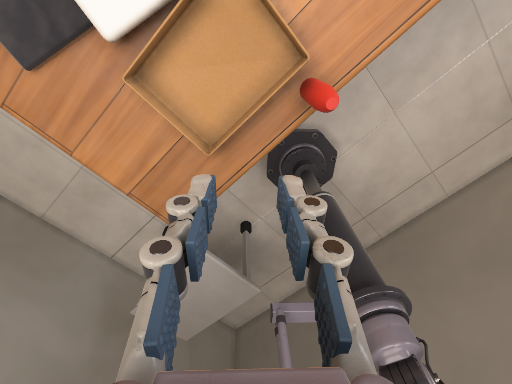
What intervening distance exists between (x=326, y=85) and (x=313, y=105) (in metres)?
0.04

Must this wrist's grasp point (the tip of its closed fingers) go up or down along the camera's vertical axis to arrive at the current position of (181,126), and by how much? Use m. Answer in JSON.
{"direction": "up", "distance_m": 0.136}

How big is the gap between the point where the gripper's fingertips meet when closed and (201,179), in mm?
29

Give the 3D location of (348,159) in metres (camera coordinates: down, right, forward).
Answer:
(-0.175, 0.497, 1.373)

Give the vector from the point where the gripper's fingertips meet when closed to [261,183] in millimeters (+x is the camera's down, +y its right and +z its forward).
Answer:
(-56, 35, 1283)

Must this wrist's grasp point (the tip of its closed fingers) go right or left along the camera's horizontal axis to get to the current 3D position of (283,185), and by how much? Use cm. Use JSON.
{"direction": "right", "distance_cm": 2.0}

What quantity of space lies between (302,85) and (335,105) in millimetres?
130

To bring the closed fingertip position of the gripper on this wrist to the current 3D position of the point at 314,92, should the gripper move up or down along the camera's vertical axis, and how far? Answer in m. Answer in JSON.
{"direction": "up", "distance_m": 0.170}

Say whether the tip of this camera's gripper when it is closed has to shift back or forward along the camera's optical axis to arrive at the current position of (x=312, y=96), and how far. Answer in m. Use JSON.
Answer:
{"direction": "forward", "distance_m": 0.278}

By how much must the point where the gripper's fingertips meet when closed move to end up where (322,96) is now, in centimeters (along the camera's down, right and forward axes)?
(-15.5, 10.7, 25.1)

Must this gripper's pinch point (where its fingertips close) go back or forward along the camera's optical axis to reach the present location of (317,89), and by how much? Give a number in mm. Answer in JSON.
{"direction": "forward", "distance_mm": 270}

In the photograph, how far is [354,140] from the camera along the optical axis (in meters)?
1.32

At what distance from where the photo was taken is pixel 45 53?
444mm

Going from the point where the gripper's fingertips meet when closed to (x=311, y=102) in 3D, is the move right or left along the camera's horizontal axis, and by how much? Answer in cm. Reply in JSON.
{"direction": "right", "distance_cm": 9.7}

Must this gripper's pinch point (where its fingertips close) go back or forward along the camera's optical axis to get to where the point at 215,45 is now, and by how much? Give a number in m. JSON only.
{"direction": "forward", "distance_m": 0.318}

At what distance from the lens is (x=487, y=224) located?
1281 mm

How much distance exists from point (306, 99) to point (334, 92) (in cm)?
7.4

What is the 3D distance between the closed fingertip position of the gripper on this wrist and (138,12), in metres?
0.43

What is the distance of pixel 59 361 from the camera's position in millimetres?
1142

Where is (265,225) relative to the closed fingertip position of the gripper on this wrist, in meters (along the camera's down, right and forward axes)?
(0.197, 0.063, 1.430)
